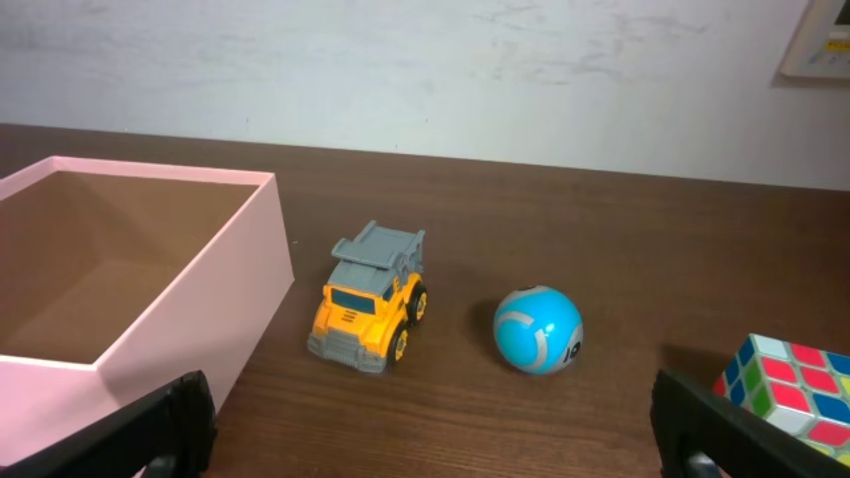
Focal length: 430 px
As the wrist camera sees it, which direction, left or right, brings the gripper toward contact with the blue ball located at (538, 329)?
Right
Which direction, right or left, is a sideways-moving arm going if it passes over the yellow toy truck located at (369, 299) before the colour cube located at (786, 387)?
Right
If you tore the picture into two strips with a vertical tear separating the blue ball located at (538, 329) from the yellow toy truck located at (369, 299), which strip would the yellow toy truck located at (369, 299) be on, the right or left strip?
Left
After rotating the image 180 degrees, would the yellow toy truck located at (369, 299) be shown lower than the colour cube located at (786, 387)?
Yes
